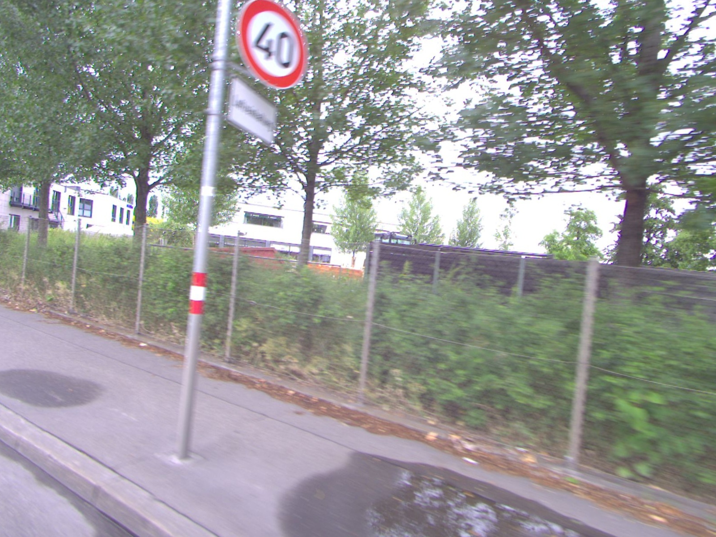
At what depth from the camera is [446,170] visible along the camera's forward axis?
457 centimetres

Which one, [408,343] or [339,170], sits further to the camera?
[339,170]

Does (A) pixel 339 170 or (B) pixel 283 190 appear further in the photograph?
(A) pixel 339 170

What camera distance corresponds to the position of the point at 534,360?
3.50m

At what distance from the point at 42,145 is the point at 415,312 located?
7.98 m

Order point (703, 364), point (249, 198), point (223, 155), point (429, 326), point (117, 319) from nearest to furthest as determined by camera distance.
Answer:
1. point (703, 364)
2. point (429, 326)
3. point (223, 155)
4. point (117, 319)
5. point (249, 198)

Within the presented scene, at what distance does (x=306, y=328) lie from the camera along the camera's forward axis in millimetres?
5047

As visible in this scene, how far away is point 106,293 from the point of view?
294 inches

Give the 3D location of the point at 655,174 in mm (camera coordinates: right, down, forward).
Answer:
(2238, -678, 3208)

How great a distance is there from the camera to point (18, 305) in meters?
8.28

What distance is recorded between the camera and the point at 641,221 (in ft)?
16.1

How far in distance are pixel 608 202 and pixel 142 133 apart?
9.72 meters

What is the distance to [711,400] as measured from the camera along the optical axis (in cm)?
285

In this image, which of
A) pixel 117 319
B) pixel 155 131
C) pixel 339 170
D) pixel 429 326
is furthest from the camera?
pixel 339 170

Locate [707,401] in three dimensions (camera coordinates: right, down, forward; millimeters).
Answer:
(2392, 877, 2865)

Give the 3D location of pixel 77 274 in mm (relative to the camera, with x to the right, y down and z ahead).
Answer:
(-4843, 116, 7954)

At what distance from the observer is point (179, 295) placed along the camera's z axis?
20.7ft

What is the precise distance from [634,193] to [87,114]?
8.35 metres

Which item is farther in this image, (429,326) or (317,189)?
(317,189)

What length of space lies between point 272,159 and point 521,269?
7073mm

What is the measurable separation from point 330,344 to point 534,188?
3.25 metres

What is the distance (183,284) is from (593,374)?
5.10 meters

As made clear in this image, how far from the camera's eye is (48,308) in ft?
26.8
